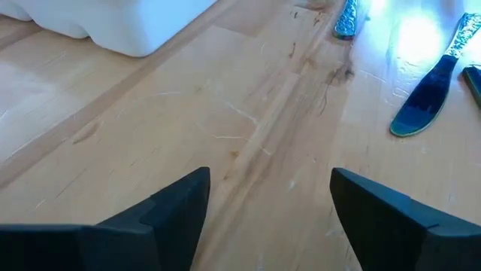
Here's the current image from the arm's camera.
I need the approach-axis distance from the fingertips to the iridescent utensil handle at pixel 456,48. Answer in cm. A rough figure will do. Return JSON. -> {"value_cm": 13}
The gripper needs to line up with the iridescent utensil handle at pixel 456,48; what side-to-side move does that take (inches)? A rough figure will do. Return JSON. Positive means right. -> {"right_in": 7}
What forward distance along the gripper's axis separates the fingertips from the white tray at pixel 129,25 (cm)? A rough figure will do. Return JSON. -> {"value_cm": 8}
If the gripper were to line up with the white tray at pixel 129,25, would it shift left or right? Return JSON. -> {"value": "left"}
